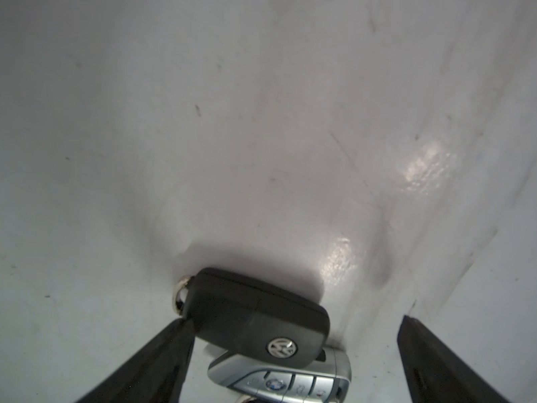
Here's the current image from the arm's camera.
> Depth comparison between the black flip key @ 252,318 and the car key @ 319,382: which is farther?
The car key lies farther out.
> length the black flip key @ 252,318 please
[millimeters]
I make the black flip key @ 252,318 about 61mm.
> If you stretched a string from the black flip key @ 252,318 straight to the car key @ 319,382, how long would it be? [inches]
Around 2.2in.
